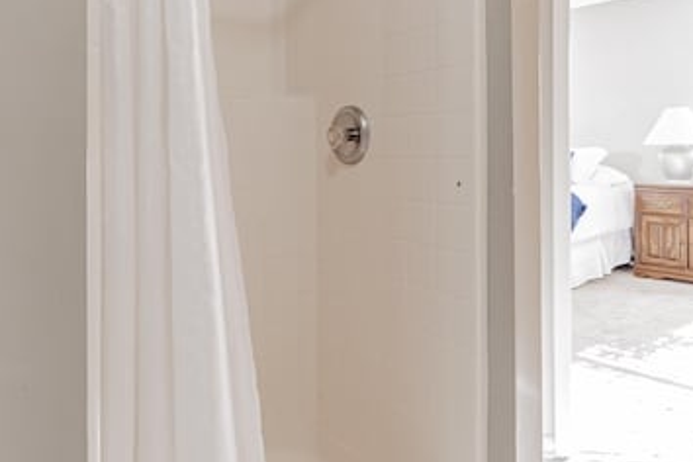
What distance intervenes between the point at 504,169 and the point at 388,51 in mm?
445

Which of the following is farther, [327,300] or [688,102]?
[688,102]

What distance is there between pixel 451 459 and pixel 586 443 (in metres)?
1.00

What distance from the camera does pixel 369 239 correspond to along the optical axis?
155 cm

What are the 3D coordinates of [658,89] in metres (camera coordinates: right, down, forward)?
(2.90, -1.32, 5.13)

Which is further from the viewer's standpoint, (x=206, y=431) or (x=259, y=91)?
(x=259, y=91)

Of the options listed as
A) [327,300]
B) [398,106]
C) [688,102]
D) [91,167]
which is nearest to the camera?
[91,167]

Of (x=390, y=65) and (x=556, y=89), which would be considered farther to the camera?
(x=556, y=89)

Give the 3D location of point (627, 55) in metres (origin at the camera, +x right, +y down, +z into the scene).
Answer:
(2.72, -1.70, 5.32)

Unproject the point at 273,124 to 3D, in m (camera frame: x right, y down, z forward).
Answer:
(-0.22, -0.32, 1.70)

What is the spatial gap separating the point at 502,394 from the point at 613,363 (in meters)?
1.88

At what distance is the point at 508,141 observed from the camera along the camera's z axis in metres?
1.19

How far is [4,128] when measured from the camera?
0.63m

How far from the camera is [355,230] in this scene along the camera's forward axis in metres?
1.60

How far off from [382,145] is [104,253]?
2.85ft

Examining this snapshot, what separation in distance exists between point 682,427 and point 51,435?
2202 millimetres

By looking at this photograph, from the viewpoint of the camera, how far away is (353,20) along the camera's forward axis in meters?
1.51

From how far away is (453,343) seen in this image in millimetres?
1325

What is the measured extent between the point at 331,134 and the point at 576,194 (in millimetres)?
3265

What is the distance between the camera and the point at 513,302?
48.0 inches

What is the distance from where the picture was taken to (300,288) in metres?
1.77

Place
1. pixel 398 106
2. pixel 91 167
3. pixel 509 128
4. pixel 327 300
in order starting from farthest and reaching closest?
1. pixel 327 300
2. pixel 398 106
3. pixel 509 128
4. pixel 91 167

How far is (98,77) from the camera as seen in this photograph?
2.28ft
